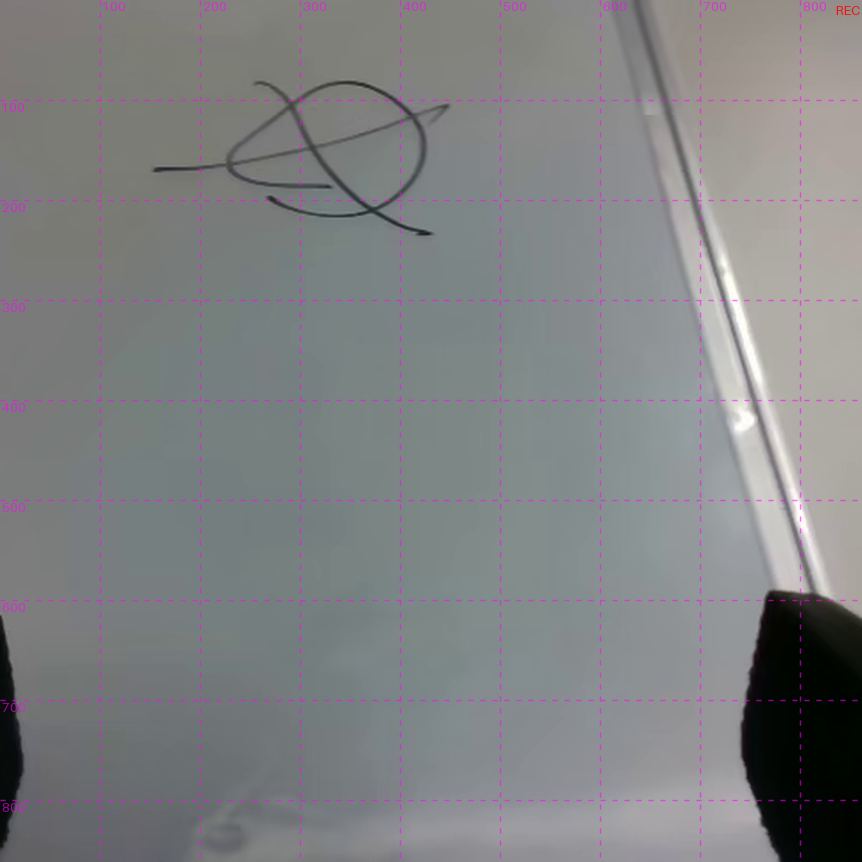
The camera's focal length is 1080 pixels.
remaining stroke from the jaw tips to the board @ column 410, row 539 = 26.1 centimetres.
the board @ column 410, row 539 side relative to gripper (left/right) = Right.
